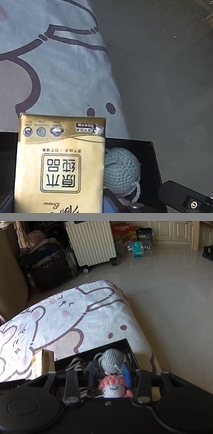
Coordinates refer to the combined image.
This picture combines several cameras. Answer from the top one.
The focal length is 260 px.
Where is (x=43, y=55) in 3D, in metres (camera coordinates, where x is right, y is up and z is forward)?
(-0.089, 0.076, 0.358)

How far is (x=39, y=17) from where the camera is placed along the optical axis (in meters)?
0.40

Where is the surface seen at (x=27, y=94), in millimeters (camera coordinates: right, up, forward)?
(-97, 15, 307)

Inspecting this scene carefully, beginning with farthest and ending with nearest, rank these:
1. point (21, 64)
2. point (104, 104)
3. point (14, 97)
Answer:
point (104, 104) > point (21, 64) > point (14, 97)

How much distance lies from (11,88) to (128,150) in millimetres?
157

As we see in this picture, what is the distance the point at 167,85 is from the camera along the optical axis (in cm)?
92.1

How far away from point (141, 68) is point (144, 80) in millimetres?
50

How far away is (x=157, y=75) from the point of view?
2.964 ft

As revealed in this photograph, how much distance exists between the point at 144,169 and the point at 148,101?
0.50m

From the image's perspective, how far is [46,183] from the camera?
0.14 m

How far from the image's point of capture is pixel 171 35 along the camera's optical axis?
47.02 inches

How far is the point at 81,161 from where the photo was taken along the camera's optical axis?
144 mm

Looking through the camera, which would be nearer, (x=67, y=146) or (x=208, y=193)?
(x=67, y=146)

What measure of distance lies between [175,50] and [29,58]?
0.92 metres

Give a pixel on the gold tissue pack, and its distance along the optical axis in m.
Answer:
(60, 177), 0.138 m

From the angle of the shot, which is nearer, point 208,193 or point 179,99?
point 208,193

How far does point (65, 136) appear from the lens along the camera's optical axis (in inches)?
5.82

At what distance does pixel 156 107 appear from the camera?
2.631 ft

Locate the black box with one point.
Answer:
(152, 160)
